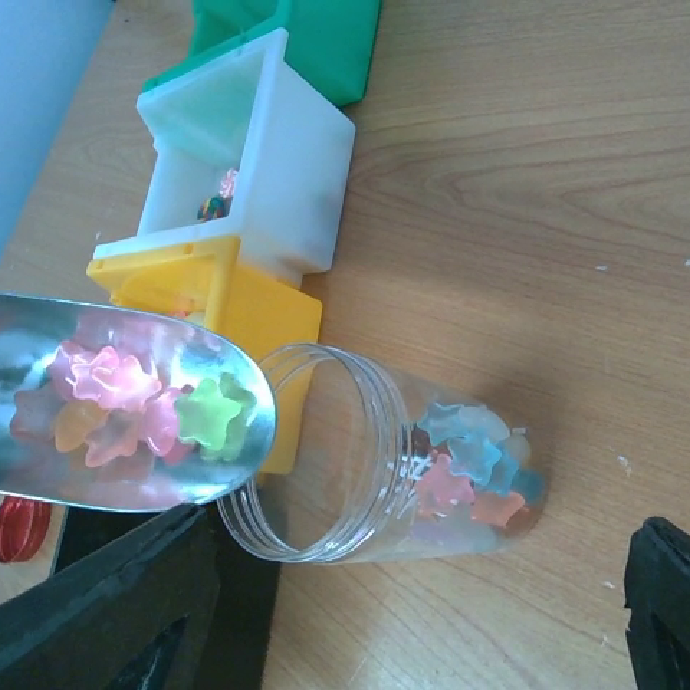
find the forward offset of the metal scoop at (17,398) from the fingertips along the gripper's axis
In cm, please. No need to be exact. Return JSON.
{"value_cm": 7}
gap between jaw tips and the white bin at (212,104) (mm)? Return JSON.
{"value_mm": 349}
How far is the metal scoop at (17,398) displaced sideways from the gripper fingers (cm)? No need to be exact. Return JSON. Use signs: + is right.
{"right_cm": -12}
